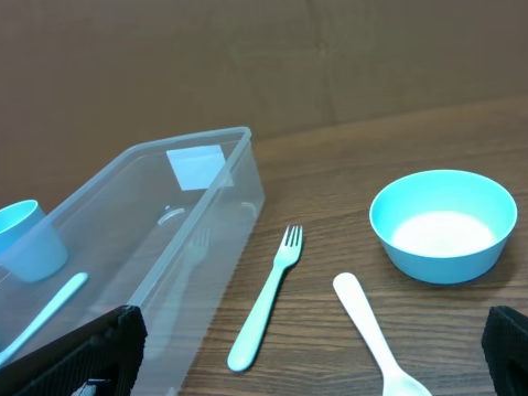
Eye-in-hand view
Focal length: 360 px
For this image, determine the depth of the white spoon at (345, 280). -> 32.1 centimeters
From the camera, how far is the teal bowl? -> 36.2 centimeters
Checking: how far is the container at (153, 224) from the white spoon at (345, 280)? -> 29.8 centimeters
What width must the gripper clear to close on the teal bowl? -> 11.6 centimeters
